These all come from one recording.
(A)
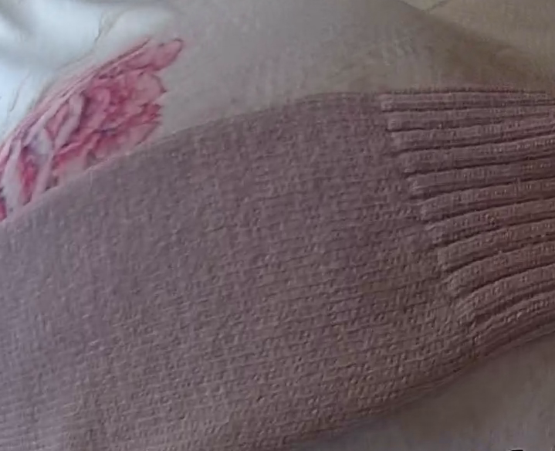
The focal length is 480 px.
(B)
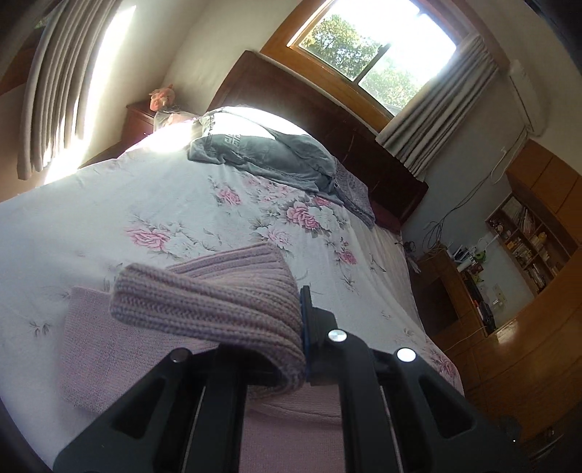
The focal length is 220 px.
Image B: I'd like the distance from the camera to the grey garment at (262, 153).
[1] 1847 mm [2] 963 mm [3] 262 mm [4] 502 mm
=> 2
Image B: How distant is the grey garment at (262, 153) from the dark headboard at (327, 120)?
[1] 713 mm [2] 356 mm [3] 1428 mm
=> 1
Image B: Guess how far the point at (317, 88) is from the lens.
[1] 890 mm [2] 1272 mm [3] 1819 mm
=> 2
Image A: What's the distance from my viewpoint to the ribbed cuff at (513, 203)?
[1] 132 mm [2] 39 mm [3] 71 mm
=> 1
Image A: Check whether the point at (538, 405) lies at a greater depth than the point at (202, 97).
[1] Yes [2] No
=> 2
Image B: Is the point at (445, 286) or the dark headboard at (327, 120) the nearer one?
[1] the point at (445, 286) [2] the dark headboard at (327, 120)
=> 2
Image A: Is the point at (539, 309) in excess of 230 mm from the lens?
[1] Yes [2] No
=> 2
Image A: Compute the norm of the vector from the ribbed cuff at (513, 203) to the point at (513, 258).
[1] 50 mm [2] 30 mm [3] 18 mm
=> 3
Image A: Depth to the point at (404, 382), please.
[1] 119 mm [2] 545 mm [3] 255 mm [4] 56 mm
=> 1
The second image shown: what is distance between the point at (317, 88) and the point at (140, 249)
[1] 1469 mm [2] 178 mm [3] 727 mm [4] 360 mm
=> 1
